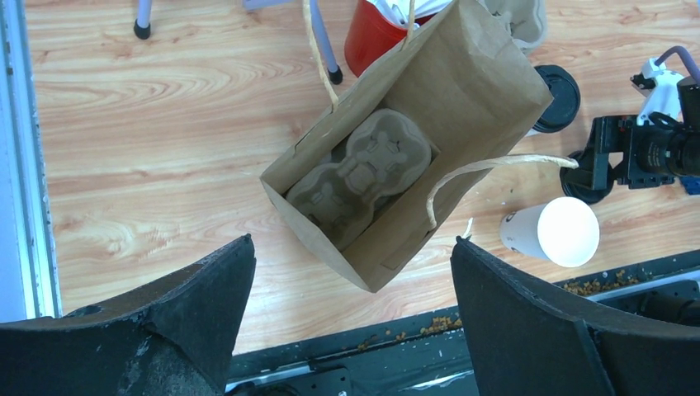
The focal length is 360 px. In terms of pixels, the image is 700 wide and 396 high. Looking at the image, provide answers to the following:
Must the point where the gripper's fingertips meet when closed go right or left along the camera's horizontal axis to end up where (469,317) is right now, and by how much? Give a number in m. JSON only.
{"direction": "right", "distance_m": 0.041}

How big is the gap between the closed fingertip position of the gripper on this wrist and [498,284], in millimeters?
64

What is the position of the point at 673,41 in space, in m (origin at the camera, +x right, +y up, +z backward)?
(0.584, 0.294, -0.650)

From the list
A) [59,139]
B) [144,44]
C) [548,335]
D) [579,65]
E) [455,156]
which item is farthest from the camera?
[579,65]

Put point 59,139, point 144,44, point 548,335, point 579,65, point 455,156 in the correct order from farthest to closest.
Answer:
1. point 579,65
2. point 144,44
3. point 59,139
4. point 455,156
5. point 548,335

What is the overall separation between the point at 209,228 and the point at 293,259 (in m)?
0.120

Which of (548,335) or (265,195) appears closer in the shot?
(548,335)

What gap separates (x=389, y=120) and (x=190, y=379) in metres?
0.436

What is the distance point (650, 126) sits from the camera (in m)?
0.460

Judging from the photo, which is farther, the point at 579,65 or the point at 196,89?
the point at 579,65

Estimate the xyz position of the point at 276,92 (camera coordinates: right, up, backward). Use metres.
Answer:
(-0.114, 0.156, -0.512)

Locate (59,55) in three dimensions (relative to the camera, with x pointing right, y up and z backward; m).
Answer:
(-0.391, 0.192, -0.464)

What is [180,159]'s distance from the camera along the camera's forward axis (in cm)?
48.0

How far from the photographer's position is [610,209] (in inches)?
23.40

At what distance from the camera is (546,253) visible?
0.443 meters

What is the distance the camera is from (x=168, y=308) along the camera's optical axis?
0.079 metres

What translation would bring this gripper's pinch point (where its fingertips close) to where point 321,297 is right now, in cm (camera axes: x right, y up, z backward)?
(-4.7, -11.6, -34.8)

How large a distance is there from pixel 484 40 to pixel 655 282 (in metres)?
0.576

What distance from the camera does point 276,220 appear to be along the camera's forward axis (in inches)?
19.54

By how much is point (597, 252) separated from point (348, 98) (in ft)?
1.756

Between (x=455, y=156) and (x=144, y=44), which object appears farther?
(x=144, y=44)

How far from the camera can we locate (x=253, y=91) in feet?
1.660

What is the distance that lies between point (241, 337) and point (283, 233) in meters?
0.148

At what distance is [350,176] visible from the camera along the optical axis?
48.1 centimetres

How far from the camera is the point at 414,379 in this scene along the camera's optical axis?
1.669 ft

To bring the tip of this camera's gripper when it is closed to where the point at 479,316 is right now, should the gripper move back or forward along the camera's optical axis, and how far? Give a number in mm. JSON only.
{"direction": "back", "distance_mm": 33}

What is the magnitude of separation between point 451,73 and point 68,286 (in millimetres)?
518
